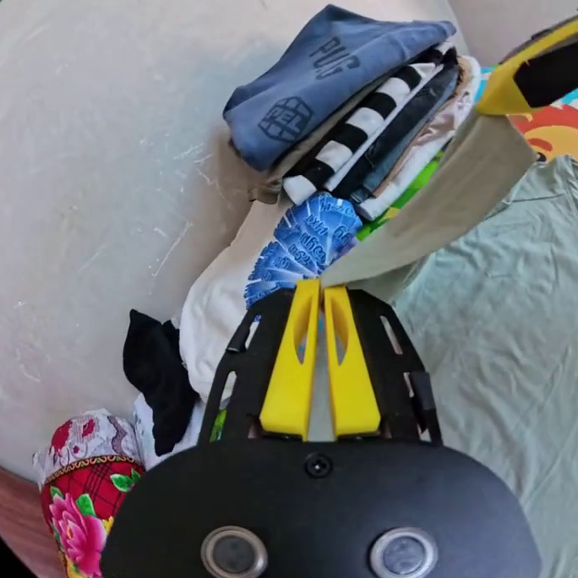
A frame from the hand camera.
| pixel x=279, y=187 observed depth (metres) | 0.43 |
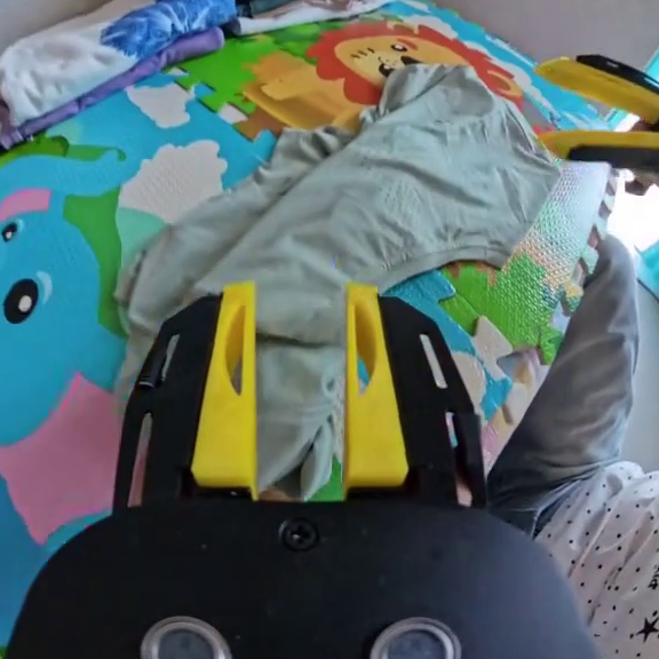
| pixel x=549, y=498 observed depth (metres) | 0.53 |
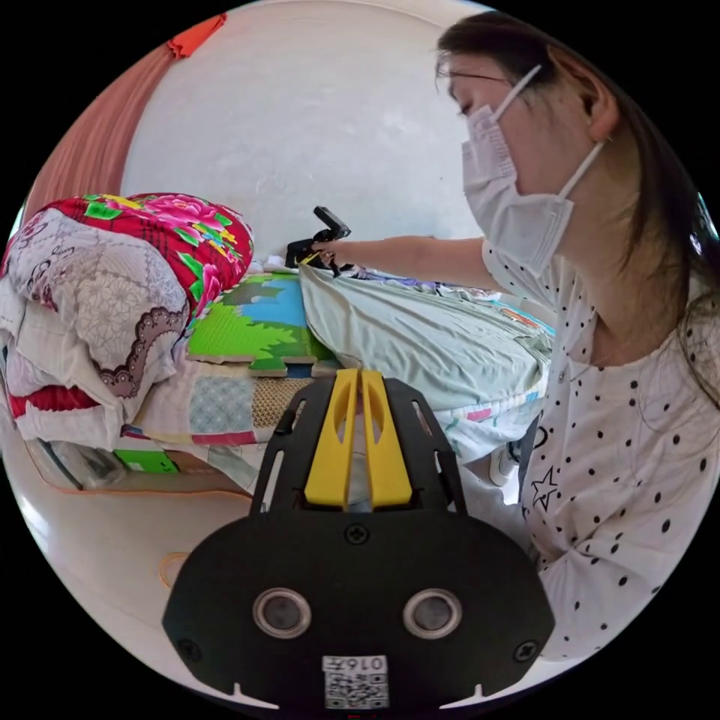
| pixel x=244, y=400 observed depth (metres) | 0.26 |
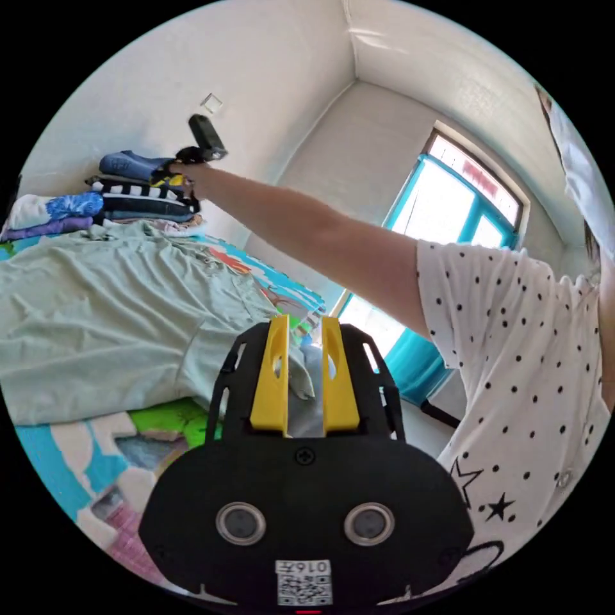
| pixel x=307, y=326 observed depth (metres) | 0.58 |
